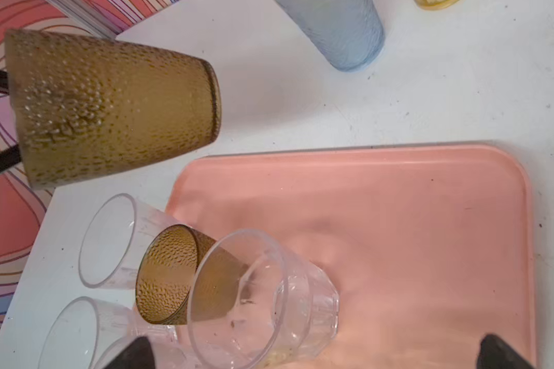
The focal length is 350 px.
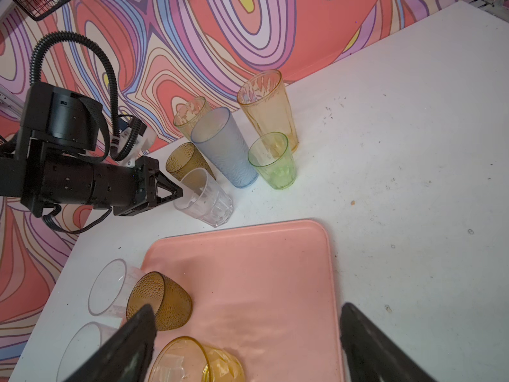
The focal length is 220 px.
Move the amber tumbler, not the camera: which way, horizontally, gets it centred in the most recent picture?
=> Right.
